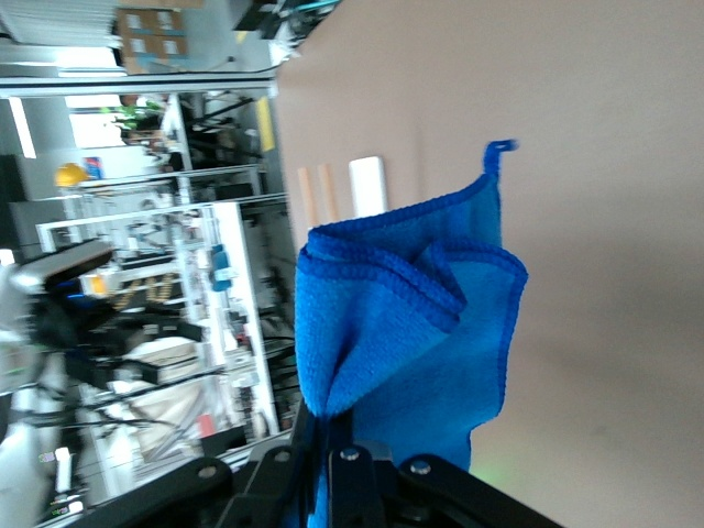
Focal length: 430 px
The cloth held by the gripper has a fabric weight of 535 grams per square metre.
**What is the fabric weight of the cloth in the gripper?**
The cloth has a fabric weight of 535 grams per square metre.

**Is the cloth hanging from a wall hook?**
No, the gripper is holding it.

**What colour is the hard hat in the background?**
Yellow.

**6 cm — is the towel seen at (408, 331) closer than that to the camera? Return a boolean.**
False

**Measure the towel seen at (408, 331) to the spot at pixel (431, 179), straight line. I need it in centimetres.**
About 60.9 cm.

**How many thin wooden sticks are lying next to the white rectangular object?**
There are two thin wooden sticks.

